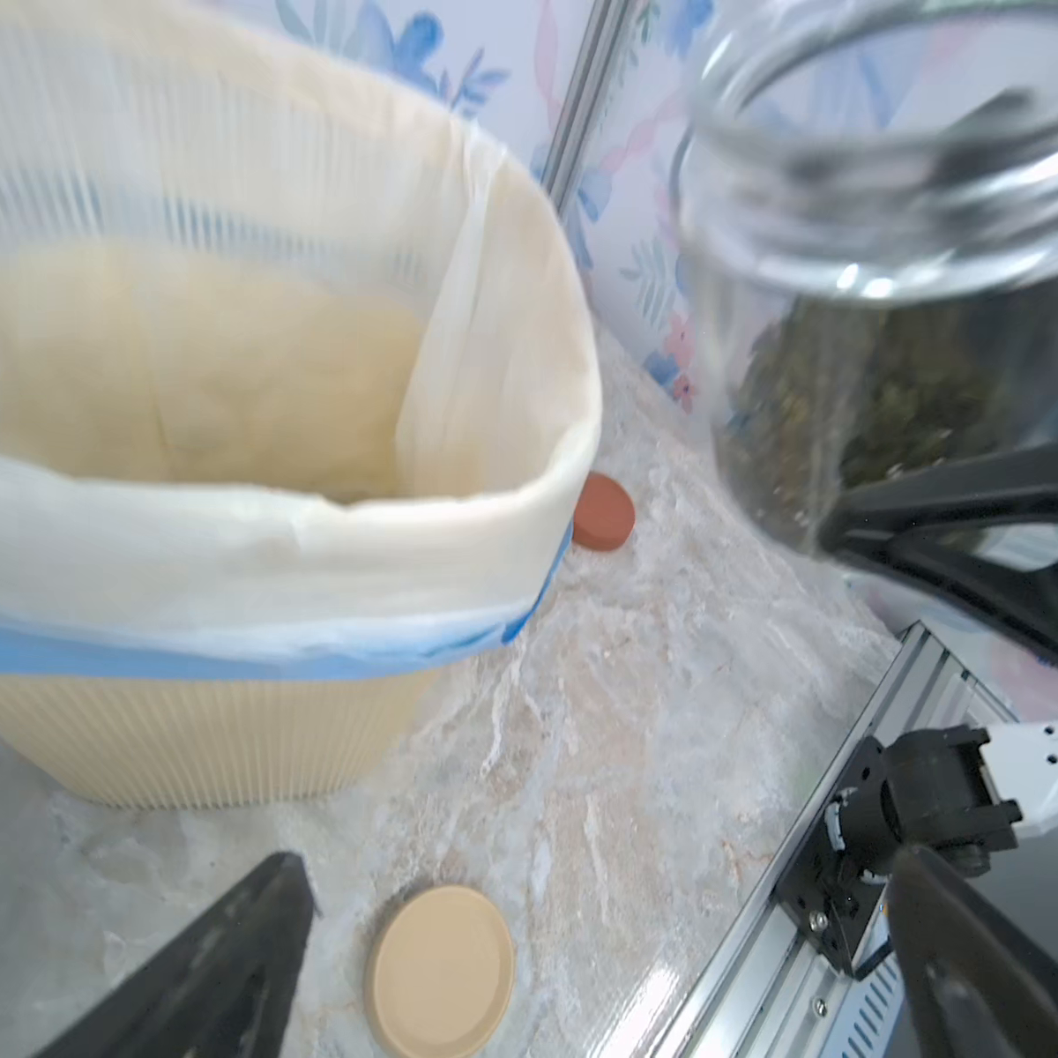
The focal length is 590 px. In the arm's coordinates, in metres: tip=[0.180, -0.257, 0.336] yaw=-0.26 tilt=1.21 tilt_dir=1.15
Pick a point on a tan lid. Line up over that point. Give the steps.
Tan lid: at (443, 960)
Where the gripper would land: (367, 1016)
Offset right in the image ≈ 0.037 m
Offset up in the image ≈ 0.025 m
Image right, in the arm's axes = (cos(yaw), sin(yaw)) = (cos(-0.26), sin(-0.26)) = (0.966, -0.257)
Image up, in the arm's axes = (-sin(yaw), cos(yaw)) = (0.257, 0.966)
Move = offset right × image right + offset up × image up = 0.037 × (0.966, -0.257) + 0.025 × (0.257, 0.966) = (0.042, 0.015) m
Target = tip + move = (0.180, -0.257) + (0.042, 0.015) = (0.222, -0.242) m
Length of the move = √(0.042² + 0.015²) = 0.045 m
Already lined up (within 0.02 m)? 0.045 ≥ 0.02, so no
